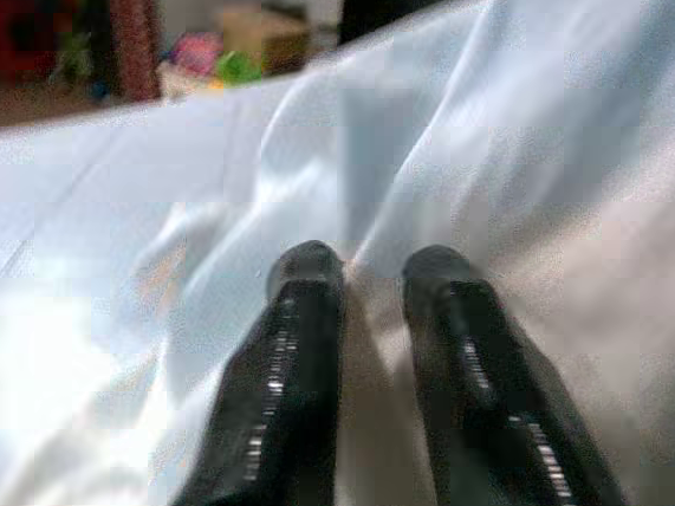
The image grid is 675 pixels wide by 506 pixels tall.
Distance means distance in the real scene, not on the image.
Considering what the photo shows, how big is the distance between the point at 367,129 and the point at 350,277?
38 millimetres

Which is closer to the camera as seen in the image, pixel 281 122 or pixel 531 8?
pixel 531 8

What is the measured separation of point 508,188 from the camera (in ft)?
0.330

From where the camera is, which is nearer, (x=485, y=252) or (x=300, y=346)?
(x=300, y=346)

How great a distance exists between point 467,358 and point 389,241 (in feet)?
0.158

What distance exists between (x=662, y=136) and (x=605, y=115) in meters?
0.011

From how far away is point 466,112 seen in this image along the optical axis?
108mm

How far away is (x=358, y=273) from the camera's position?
11.2cm

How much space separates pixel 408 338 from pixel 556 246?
0.038 meters

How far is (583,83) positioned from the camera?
0.097 metres

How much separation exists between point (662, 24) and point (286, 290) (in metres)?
0.087

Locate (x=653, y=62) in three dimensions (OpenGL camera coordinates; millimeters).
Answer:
(61, 37, -93)

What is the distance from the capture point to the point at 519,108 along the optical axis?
0.100 meters

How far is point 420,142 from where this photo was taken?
0.111m

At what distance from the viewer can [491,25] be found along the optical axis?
0.357ft

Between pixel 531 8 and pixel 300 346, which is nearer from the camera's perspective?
pixel 300 346

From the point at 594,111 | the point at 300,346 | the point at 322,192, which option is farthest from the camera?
the point at 322,192

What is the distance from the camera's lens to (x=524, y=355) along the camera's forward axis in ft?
0.216

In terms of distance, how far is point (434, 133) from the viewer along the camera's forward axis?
0.359ft

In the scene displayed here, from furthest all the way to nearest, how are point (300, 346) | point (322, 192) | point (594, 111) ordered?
point (322, 192), point (594, 111), point (300, 346)

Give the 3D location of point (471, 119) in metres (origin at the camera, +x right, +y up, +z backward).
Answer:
(0.029, 0.029, -0.106)

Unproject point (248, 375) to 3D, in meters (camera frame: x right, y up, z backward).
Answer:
(-0.012, -0.017, -0.066)
